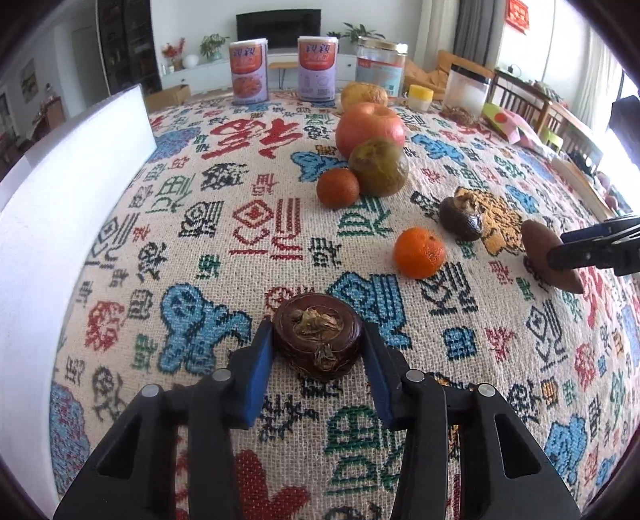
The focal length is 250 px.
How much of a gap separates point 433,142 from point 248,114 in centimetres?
27.3

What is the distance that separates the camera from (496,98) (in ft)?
4.832

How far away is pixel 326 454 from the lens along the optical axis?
9.0cm

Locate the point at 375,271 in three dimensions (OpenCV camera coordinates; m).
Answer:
(0.035, 0.007, 0.156)

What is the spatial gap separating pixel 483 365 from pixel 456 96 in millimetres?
481

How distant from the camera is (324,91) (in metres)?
0.343

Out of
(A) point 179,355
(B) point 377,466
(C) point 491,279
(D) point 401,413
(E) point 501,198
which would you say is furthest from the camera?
(E) point 501,198

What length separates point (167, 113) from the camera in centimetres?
36.8

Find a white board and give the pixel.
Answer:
(59, 208)

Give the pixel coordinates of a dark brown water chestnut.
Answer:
(318, 344)

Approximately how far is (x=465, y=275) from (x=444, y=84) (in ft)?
7.104

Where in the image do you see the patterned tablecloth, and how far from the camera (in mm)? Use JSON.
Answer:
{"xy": [240, 248], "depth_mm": 161}

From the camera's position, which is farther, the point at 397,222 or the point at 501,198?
the point at 501,198

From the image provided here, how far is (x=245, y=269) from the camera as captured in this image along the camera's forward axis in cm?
15.2

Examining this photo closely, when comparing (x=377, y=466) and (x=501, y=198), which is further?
(x=501, y=198)

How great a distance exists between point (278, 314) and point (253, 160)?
0.181 m

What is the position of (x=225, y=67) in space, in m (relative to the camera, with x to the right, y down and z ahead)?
(-0.997, -2.074, 1.923)

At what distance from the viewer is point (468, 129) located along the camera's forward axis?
360 millimetres

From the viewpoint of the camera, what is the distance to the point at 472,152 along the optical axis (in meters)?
0.291

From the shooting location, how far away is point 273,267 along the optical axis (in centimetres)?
15.4

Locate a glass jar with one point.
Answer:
[380,66]
